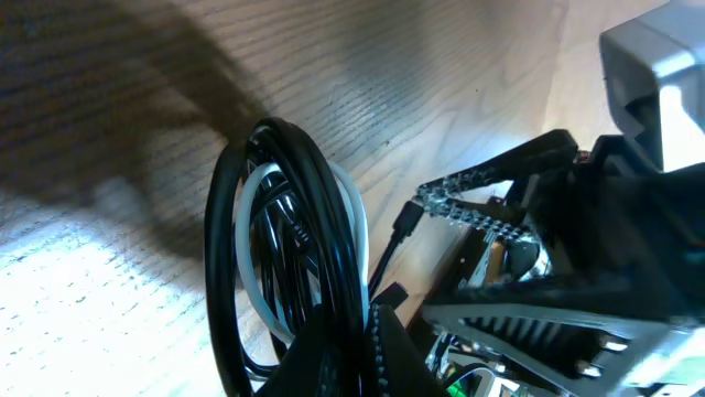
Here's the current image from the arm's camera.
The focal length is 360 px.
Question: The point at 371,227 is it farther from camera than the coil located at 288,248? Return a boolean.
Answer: True

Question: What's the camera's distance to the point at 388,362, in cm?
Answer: ~6.4 centimeters

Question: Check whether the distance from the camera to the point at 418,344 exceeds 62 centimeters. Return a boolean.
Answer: False

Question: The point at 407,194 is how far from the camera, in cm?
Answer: ~27.1 centimeters

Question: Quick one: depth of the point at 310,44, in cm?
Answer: ~14.4 centimeters

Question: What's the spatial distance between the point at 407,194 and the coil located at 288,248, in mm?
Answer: ~151 millimeters

